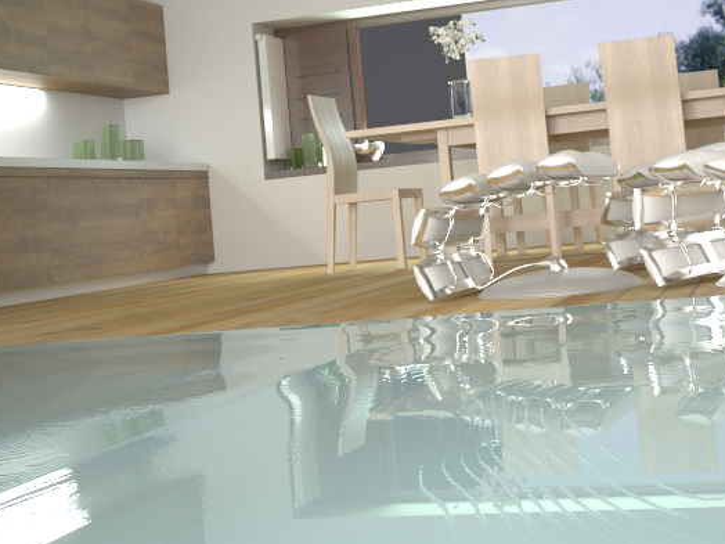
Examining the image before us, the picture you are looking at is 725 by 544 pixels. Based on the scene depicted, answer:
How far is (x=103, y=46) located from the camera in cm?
829

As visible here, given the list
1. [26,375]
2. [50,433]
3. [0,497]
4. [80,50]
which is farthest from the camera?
[80,50]

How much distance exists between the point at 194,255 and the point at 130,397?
21.6 ft

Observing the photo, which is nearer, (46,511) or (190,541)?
(190,541)

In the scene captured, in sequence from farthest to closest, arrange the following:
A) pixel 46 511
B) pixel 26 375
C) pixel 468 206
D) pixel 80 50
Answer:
pixel 80 50
pixel 468 206
pixel 26 375
pixel 46 511

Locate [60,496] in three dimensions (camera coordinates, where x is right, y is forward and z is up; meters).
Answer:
(-0.34, 1.45, -0.25)

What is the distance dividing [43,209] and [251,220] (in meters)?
2.14

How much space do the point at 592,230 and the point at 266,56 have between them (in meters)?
2.69

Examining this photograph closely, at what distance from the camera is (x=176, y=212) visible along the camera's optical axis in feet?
28.2

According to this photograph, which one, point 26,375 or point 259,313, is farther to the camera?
point 259,313

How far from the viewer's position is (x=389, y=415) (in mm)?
1768

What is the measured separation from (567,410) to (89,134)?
755 cm

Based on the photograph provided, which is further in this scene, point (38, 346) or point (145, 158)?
point (145, 158)

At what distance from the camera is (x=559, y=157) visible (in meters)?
3.64

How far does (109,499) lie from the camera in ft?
4.60

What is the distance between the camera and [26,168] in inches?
274

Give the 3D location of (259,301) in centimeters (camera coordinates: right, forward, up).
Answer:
(-41, 496, -11)

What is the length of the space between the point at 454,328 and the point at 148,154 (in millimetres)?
6585

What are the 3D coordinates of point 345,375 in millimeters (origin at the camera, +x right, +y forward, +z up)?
(-30, 2277, -187)

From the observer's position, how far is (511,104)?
595 cm

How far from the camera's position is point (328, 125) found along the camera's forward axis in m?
7.05

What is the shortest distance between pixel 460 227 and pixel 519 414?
7.96 ft

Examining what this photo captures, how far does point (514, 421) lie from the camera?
1.62 meters
